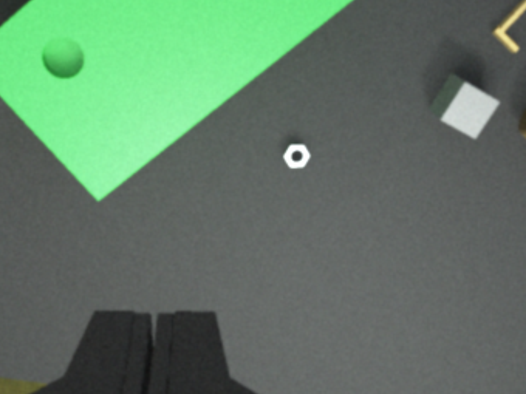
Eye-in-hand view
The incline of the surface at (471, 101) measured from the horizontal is 0°.
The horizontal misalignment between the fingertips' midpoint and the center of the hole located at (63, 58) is 5.2 cm.
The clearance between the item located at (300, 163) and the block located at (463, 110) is 7.7 cm.
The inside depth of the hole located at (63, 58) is 1.0 cm.
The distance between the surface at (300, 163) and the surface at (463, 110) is 9.8 cm.
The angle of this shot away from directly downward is 21°.
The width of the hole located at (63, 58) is 2.0 cm.
